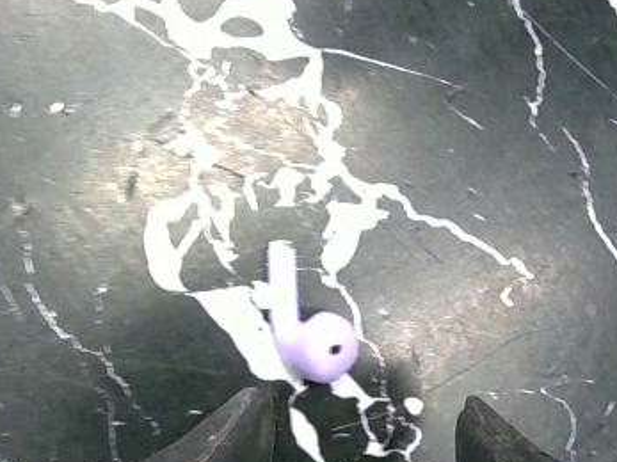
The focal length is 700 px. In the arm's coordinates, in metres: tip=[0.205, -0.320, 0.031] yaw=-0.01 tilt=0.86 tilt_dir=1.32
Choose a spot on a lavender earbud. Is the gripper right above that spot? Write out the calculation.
Lavender earbud: at (317, 347)
Going straight down, the gripper lands at: (344, 398)
Error right in the picture ≈ -0.007 m
Error up in the picture ≈ 0.013 m
Picture right, in the arm's axes = (cos(yaw), sin(yaw)) = (cos(-0.01), sin(-0.01)) = (1.000, -0.010)
Picture up, in the arm's axes = (-sin(yaw), cos(yaw)) = (0.010, 1.000)
Move = error right · picture right + error up · picture up = -0.007 · (1.000, -0.010) + 0.013 · (0.010, 1.000) = (-0.007, 0.013) m
Target = tip + move = (0.205, -0.320) + (-0.007, 0.013) = (0.198, -0.307) m
Distance to move = √((-0.007)² + 0.013²) = 0.015 m
Lined up (within 0.02 m)? 0.015 < 0.02, so yes
